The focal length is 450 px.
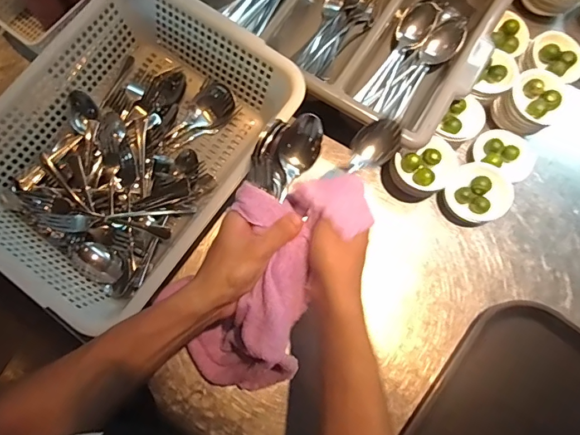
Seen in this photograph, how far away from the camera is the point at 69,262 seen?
54.3cm

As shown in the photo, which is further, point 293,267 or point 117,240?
point 117,240

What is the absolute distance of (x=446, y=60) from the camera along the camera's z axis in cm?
64.2

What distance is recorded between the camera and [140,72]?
24.68 inches

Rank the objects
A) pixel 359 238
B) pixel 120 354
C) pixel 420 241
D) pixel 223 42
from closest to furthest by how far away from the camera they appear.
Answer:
1. pixel 120 354
2. pixel 359 238
3. pixel 223 42
4. pixel 420 241

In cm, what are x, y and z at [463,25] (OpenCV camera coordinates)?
(23.6, -26.6, 63.5)

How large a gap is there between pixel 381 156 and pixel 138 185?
31.7cm

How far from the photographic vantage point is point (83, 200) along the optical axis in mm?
568

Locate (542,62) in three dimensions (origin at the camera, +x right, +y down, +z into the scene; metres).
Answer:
(0.337, -0.212, 0.645)

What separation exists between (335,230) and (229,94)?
283 millimetres

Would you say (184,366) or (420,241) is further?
(420,241)

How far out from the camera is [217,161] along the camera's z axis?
621 mm

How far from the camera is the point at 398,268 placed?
638mm

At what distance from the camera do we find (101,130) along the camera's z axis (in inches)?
23.21

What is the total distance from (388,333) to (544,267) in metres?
0.218

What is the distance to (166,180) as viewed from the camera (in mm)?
575

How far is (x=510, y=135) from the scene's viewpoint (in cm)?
65.6

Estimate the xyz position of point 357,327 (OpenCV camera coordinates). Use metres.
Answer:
(0.058, 0.098, 0.427)

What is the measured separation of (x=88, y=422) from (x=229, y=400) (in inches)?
8.32

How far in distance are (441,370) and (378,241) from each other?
0.173 metres

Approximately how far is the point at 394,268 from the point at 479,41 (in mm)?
320

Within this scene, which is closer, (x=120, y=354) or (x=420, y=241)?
(x=120, y=354)

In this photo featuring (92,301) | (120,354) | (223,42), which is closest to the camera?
(120,354)
